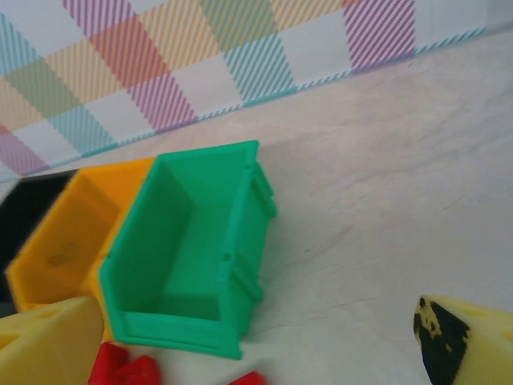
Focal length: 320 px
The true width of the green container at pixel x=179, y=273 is 5 in.
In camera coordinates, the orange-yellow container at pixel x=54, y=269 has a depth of 14 in.
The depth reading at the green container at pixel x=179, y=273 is 13 in.
